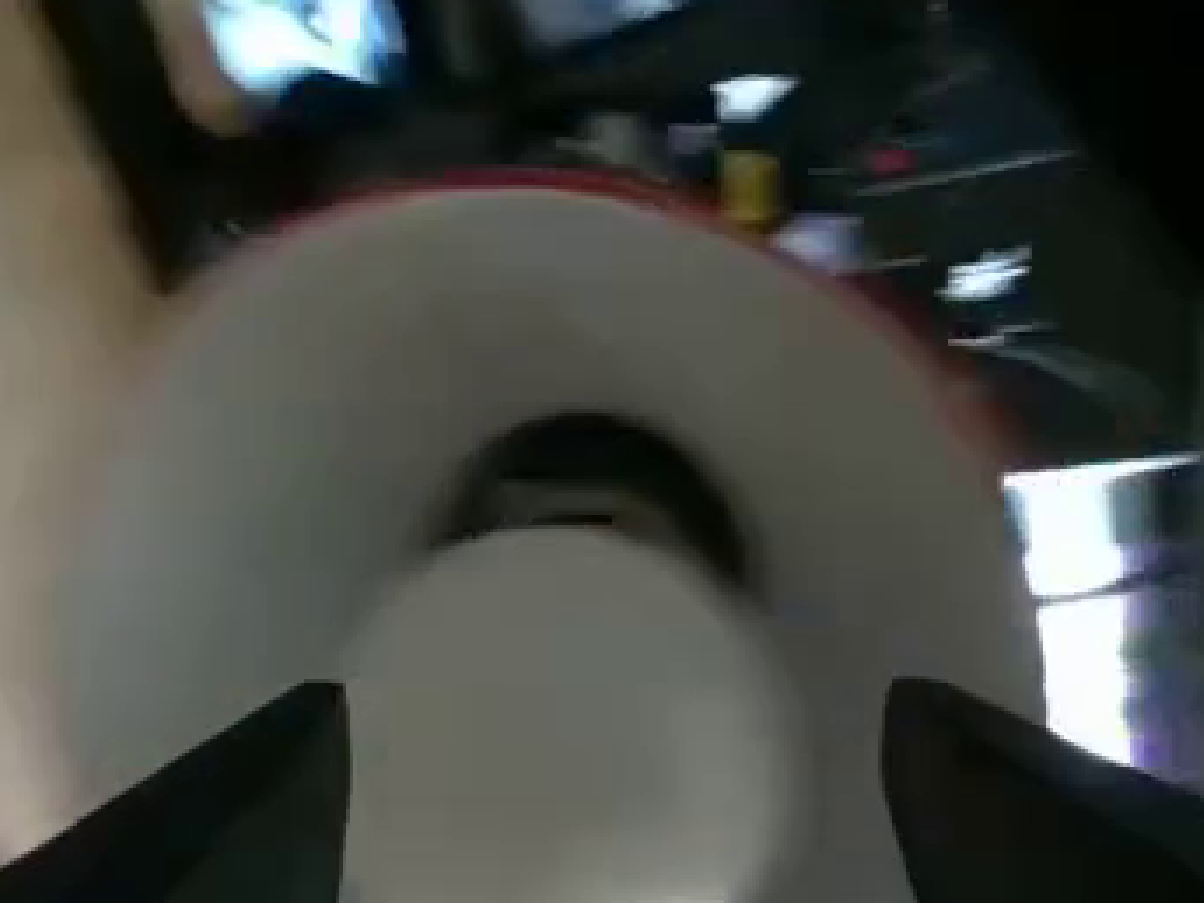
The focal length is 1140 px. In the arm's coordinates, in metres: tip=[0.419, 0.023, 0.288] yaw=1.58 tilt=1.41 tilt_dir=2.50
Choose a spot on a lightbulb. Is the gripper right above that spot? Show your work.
Lightbulb: at (554, 757)
Going straight down, the gripper lands: left of the picture
Error right in the picture ≈ 0.038 m
Error up in the picture ≈ 0.012 m
Picture right, in the arm's axes = (cos(yaw), sin(yaw)) = (cos(1.58), sin(1.58)) = (-0.009, 1.000)
Picture up, in the arm's axes = (-sin(yaw), cos(yaw)) = (-1.000, -0.009)
Move = error right × picture right + error up × picture up = 0.038 × (-0.009, 1.000) + 0.012 × (-1.000, -0.009) = (-0.012, 0.038) m
Target = tip + move = (0.419, 0.023) + (-0.012, 0.038) = (0.407, 0.061) m
Length of the move = √((-0.012)² + 0.038²) = 0.040 m
Lined up (within 0.02 m)? 0.040 ≥ 0.02, so no
